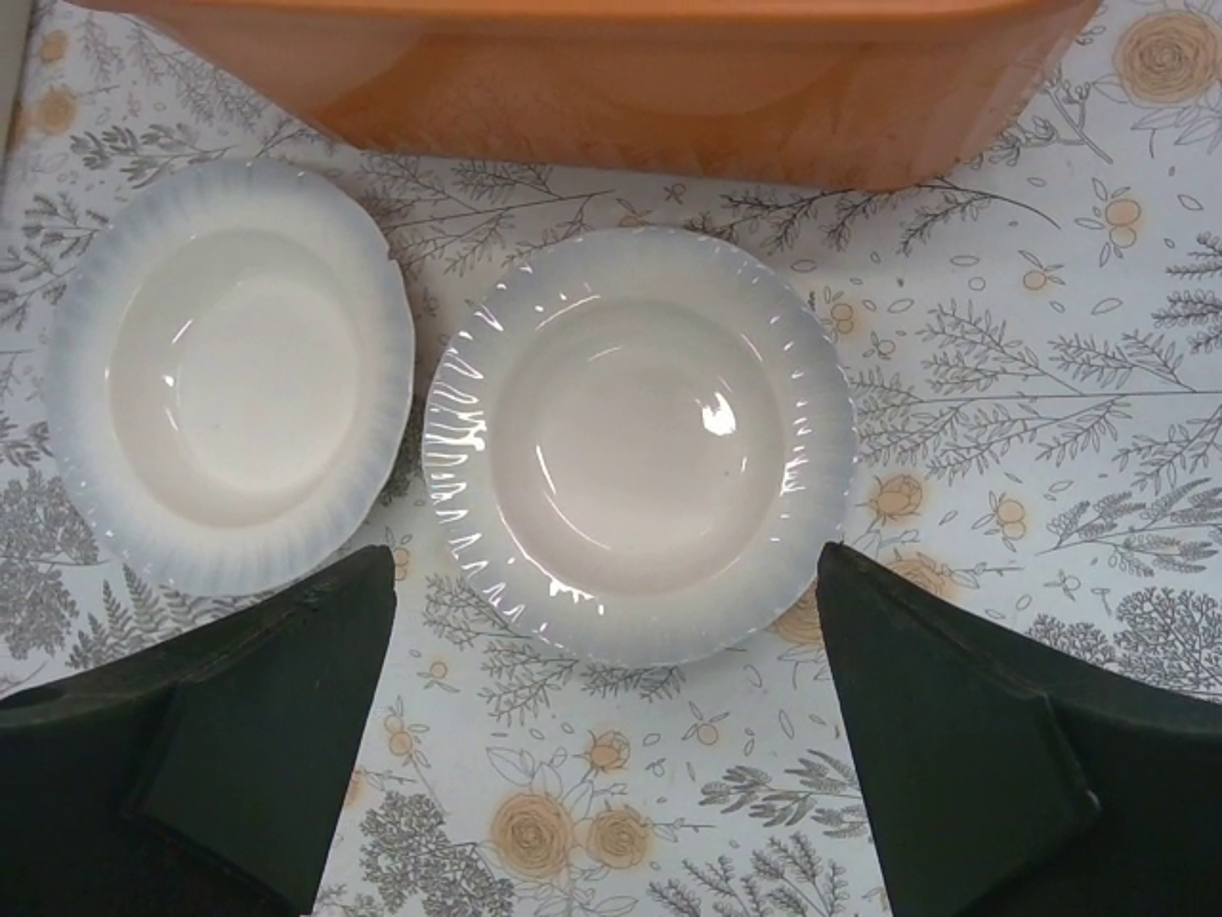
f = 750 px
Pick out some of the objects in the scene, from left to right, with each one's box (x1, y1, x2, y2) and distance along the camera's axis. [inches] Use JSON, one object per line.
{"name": "white bowl", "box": [44, 160, 414, 594], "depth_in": 15.2}
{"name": "orange plastic container", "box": [78, 0, 1098, 189], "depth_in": 8.6}
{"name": "white bowl", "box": [422, 229, 855, 667], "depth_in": 13.2}

